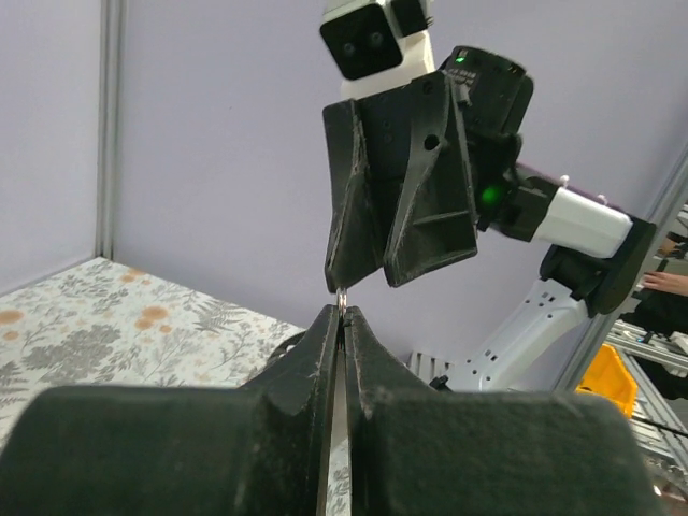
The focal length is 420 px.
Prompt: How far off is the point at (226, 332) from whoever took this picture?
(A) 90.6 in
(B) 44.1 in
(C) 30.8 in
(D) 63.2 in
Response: (C) 30.8 in

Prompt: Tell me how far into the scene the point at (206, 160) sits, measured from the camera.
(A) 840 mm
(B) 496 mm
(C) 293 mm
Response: (A) 840 mm

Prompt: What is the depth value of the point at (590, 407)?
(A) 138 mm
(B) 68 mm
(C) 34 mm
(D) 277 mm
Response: (C) 34 mm

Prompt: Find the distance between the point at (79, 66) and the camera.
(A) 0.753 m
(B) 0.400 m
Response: (A) 0.753 m

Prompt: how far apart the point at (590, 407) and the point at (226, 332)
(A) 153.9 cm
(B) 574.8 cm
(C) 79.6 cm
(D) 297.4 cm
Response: (C) 79.6 cm

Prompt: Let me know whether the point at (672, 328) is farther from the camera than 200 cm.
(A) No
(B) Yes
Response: (A) No

